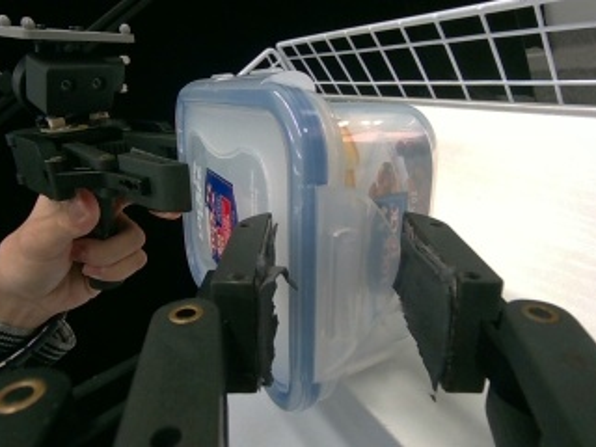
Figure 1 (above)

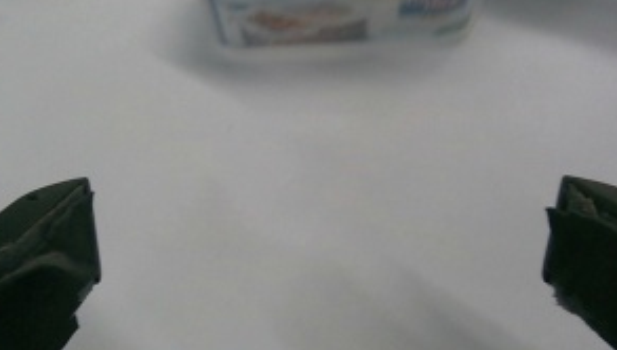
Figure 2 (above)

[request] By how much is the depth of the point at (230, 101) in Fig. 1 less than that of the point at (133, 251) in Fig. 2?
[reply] 22mm
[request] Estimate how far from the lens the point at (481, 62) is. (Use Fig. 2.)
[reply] 186mm
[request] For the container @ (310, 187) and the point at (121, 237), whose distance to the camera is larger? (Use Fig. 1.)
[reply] the point at (121, 237)
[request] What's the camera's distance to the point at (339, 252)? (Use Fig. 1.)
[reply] 97mm
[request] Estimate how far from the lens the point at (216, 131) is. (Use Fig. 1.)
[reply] 158mm
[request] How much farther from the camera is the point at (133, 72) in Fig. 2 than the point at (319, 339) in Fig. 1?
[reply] 107mm
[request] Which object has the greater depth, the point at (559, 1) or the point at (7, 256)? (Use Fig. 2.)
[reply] the point at (559, 1)
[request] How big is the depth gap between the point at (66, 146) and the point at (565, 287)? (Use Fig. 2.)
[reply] 104mm
